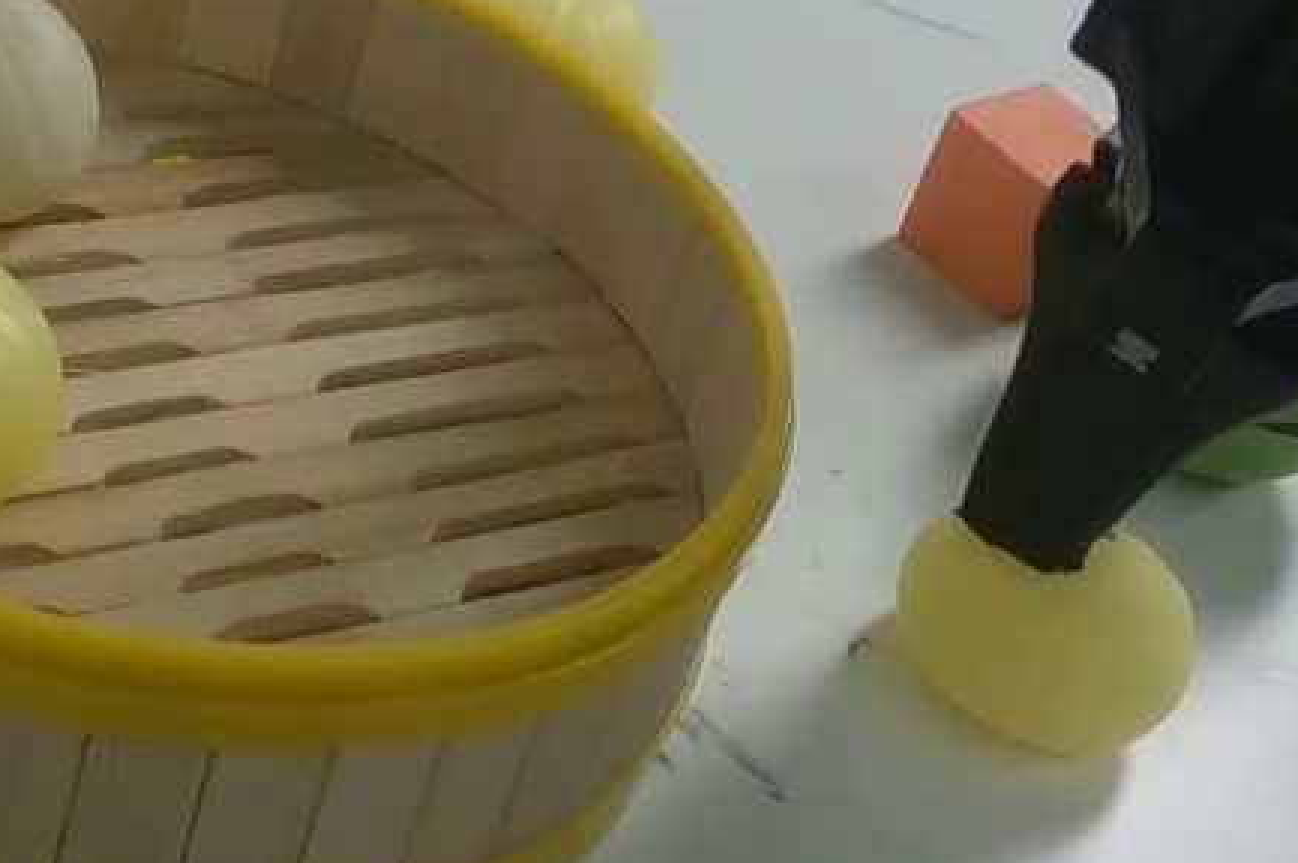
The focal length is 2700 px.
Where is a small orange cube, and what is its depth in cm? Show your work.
Pixel: (987, 208)
Edges: (956, 285), (1039, 86)
Size in the image = √((1039 - 956)² + (285 - 86)²) = 216 px
Actual size ≈ 5.1 cm
Depth = focal length · actual size / size in the image = 2700 · 5.1 / 216 = 63.7 cm
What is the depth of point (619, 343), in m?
0.527
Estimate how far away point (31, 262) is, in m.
0.519
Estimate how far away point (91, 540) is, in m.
0.460
